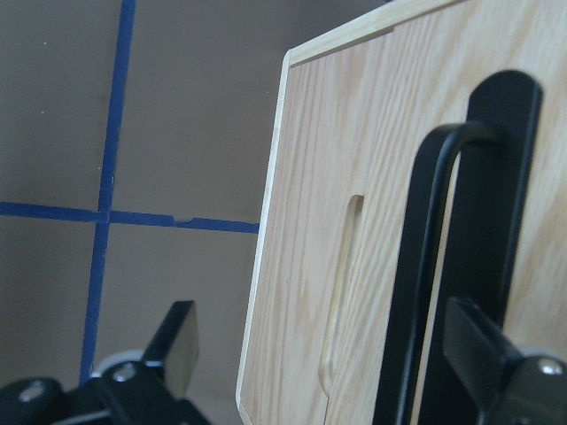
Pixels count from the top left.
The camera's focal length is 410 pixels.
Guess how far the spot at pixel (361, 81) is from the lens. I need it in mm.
243 millimetres

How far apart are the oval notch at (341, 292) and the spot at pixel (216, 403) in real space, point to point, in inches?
8.9 inches

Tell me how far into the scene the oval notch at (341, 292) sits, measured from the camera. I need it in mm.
249 millimetres

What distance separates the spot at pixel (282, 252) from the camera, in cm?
33.1 centimetres

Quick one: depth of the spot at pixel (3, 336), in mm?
316 millimetres

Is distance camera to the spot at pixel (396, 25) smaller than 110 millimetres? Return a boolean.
false

